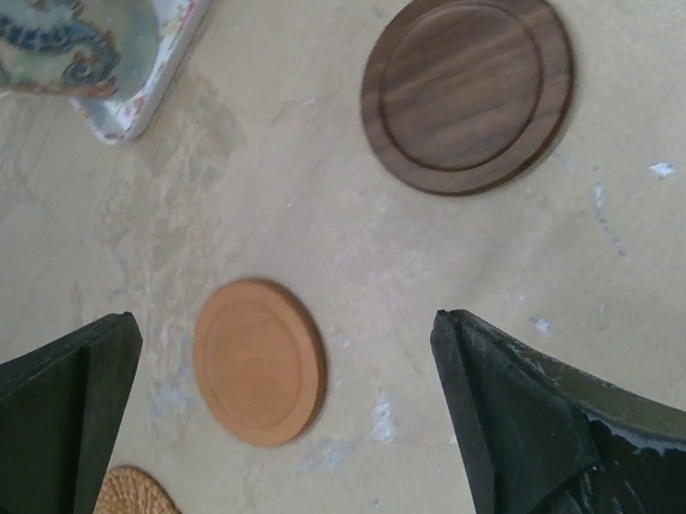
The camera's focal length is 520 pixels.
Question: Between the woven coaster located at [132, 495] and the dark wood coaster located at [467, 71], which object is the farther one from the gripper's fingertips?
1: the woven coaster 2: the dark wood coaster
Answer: 1

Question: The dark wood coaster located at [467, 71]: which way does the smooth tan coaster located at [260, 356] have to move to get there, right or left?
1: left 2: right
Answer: 2

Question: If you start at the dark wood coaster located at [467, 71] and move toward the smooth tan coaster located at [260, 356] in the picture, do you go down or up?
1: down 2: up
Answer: 1

